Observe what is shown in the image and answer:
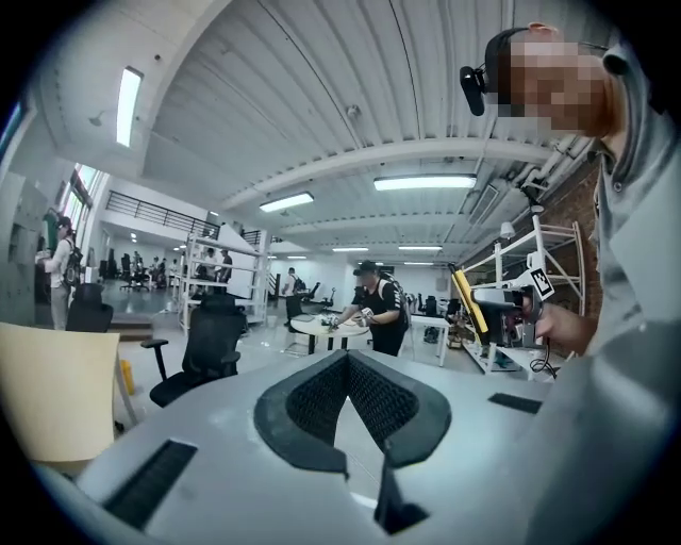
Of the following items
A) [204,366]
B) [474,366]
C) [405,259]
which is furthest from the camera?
[405,259]

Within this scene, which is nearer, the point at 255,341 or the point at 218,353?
the point at 218,353

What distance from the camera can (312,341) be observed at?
1.92 m

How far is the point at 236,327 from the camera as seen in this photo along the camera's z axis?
4.108ft

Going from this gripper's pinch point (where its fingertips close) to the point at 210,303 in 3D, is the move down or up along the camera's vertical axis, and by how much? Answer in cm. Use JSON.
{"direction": "down", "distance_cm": 22.7}

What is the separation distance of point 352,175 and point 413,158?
1014mm

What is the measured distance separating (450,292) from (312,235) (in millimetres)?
4625

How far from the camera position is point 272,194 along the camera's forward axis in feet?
9.54

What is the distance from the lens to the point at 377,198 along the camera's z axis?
289.5 cm

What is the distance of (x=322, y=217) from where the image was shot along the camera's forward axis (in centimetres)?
399.8

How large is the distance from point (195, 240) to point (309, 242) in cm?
307.4

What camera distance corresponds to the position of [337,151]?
181.6 centimetres

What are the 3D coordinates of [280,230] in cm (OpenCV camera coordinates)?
(-195.1, -132.6, 474.0)

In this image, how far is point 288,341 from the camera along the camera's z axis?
3.18m

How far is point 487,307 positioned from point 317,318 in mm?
2203

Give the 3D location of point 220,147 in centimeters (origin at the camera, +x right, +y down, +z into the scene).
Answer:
(-169.4, -174.0, 158.6)

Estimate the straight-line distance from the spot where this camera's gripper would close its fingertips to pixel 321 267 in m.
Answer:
5.18

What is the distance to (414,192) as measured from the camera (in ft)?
8.26

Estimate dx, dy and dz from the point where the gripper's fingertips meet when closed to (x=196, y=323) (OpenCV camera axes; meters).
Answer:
(-1.300, 0.382, 0.997)

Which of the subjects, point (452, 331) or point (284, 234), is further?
point (284, 234)

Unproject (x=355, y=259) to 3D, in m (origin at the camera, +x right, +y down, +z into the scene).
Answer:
(0.385, -0.455, 5.153)

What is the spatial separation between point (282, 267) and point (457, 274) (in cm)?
586.6

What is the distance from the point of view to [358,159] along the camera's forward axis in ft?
5.69

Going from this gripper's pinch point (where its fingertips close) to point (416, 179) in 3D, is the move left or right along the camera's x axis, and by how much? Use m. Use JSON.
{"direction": "right", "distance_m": 0.836}

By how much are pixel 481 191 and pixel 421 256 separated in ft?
8.66

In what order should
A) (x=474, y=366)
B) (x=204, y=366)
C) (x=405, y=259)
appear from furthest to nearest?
(x=405, y=259)
(x=474, y=366)
(x=204, y=366)
